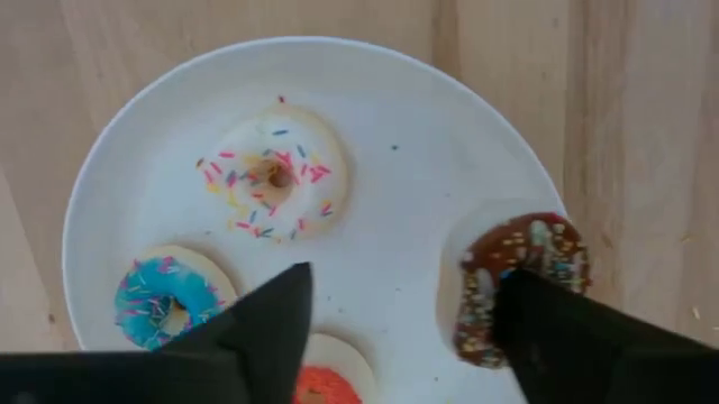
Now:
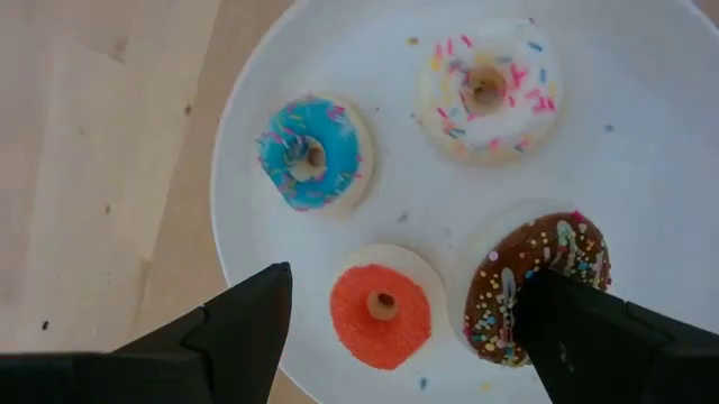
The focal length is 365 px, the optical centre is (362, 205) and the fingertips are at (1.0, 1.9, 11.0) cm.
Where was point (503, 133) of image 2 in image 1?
[303, 211]
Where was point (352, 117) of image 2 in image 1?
[184, 258]
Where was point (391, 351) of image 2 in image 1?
out of view
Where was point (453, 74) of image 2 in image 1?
[235, 186]
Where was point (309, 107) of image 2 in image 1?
[140, 273]
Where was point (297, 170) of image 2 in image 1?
[170, 325]
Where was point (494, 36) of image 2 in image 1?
[246, 139]
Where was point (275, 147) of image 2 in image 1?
[137, 320]
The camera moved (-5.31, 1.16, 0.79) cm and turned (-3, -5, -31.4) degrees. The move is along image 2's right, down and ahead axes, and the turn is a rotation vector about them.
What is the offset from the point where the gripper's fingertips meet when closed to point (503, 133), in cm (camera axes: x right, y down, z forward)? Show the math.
In image 1: (303, 211)
Lens distortion: small
With the camera's turn undone = (303, 211) rotated by (3, 5, 31.4) degrees = (344, 170)
Disparity in x = 344 - 503 = -159 px
Pixels from centre = 344 - 362 = -18 px
Depth = (focal length × move right - pixels from centre × move ahead) / disparity = (365 × (-5.31) - (-18) × 0.79) / (-159) = (-1938.15 - (-14.22)) / (-159) = -1923.93 / (-159) = 12.1 cm
Right of the camera = (x - centre x) × depth / focal length = (503 - 362) × 12.1 / 365 = 4.7 cm
Down from the camera = (y - centre y) × depth / focal length = (133 - 205) × 12.1 / 365 = -2.4 cm
Offset = (right, down, depth) - fingertips = (4.7, -2.4, 12.1) - (1.0, 1.9, 11.0) = (3.7, -4.3, 1.1) cm
Between the fingers? no
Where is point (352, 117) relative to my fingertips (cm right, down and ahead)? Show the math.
In image 1: (184, 258)
Lens distortion: small
With the camera's turn undone = (184, 258) rotated by (3, 5, 31.4) degrees = (224, 150)
Disparity in x = 224 - 352 = -128 px
Pixels from centre = 224 - 362 = -138 px
Depth = (focal length × move right - pixels from centre × move ahead) / disparity = (365 × (-5.31) - (-138) × 0.79) / (-128) = (-1938.15 - (-109.02)) / (-128) = -1829.13 / (-128) = 14.3 cm
Right of the camera = (x - centre x) × depth / focal length = (352 - 362) × 14.3 / 365 = -0.4 cm
Down from the camera = (y - centre y) × depth / focal length = (117 - 205) × 14.3 / 365 = -3.4 cm
Offset = (right, down, depth) - fingertips = (-0.4, -3.4, 14.3) - (1.0, 1.9, 11.0) = (-1.4, -5.3, 3.3) cm
Between the fingers? no
